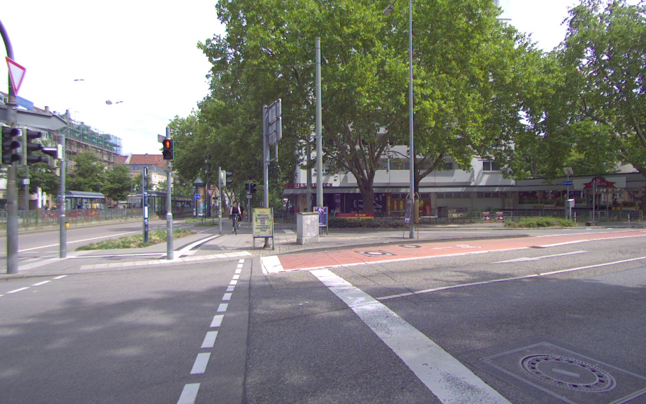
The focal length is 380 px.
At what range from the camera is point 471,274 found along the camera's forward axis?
784 cm

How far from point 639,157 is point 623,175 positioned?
509 inches

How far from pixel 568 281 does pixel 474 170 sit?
41317 mm

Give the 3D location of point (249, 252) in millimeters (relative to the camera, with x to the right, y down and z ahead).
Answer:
(-2177, 1429, 11114)

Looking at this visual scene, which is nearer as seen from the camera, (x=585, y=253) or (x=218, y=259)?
(x=218, y=259)

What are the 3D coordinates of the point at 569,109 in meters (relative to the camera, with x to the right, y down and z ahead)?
(26.87, -9.75, 41.59)

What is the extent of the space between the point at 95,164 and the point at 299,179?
4908cm

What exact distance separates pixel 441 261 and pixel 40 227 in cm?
2490

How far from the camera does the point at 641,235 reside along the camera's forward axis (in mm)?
15977

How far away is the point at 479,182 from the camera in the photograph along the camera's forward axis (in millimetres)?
43822

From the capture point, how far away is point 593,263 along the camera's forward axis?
8847 millimetres

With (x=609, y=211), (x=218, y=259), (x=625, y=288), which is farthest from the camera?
(x=609, y=211)

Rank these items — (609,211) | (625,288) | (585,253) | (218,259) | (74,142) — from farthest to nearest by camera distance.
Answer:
(74,142) → (609,211) → (585,253) → (218,259) → (625,288)

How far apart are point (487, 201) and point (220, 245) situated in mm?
40721

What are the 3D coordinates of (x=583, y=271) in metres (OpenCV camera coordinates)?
(5.46, 1.39, 8.08)

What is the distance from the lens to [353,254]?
1105cm

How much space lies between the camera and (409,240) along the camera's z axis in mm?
14175

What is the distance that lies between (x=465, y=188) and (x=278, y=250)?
39.7 meters

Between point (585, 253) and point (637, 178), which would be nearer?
point (585, 253)

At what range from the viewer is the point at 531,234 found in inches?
668

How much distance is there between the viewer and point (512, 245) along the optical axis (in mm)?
13434

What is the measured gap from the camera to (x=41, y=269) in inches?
349

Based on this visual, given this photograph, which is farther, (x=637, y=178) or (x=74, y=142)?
(x=74, y=142)
